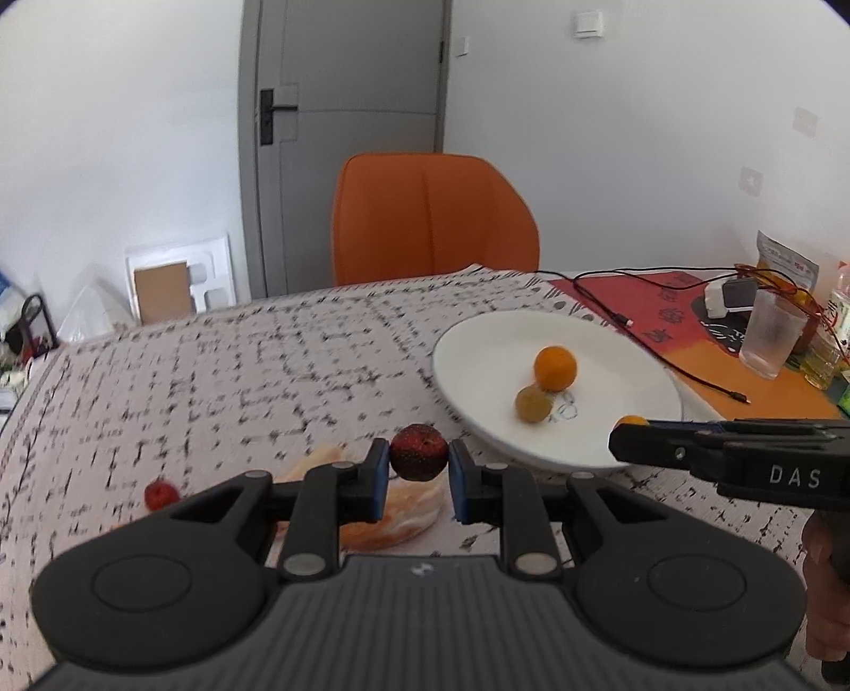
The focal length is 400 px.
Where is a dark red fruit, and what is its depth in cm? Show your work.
Position in the image: (417, 449)
Edge pixels: (418, 424), (418, 481)
Span in the image = 481 - 424 = 57 px
True span ≈ 2.2 cm
Depth = focal length · true span / span in the image = 400 · 2.2 / 57 = 15.4 cm
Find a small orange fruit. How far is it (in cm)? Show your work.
Position in the image: (556, 368)
Edge pixels: (555, 346), (555, 391)
Span in the image = 391 - 346 = 45 px
True span ≈ 3.7 cm
Depth = focal length · true span / span in the image = 400 · 3.7 / 45 = 32.9 cm
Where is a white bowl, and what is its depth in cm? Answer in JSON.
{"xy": [485, 356], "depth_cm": 33.9}
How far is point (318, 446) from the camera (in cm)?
26.0
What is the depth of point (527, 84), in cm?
105.5
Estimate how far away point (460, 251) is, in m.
0.836
